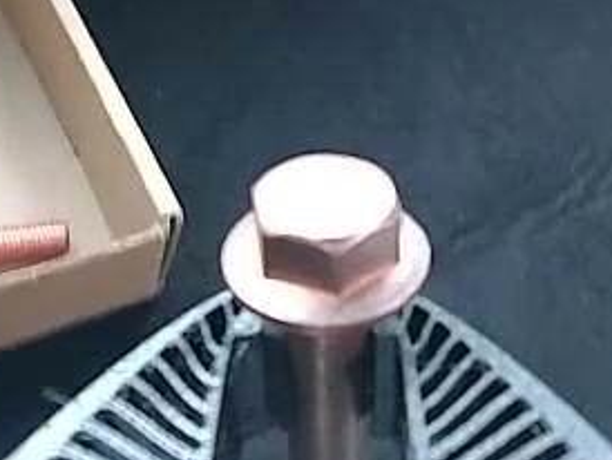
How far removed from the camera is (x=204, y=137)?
35.1 centimetres

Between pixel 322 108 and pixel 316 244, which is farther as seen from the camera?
pixel 322 108

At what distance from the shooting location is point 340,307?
4.59 inches

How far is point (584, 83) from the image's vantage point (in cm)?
43.4

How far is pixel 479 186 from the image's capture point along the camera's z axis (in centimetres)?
37.7

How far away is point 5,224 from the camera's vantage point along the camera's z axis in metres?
0.301

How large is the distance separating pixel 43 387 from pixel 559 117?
23.6cm

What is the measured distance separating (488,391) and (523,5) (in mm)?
382

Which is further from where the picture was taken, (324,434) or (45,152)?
(45,152)

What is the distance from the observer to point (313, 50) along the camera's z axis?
1.299 feet

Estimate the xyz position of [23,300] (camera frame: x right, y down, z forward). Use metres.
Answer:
(-0.072, 0.018, 0.274)

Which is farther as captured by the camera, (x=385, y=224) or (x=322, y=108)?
(x=322, y=108)

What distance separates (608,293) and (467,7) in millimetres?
151

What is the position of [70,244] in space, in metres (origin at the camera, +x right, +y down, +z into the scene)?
(-0.068, 0.004, 0.308)

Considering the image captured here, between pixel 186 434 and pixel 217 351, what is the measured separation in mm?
15

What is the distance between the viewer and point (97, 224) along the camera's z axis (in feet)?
1.036

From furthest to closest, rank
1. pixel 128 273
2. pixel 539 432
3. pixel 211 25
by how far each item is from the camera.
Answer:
pixel 211 25 → pixel 128 273 → pixel 539 432

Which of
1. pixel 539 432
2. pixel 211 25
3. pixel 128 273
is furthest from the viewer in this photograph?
pixel 211 25

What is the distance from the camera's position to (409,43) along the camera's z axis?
41.5 cm

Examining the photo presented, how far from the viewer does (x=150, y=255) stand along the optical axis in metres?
0.290

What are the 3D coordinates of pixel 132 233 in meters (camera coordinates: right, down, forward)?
(-0.050, 0.001, 0.303)

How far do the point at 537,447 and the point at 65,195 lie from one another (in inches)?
9.54

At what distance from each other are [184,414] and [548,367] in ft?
0.799
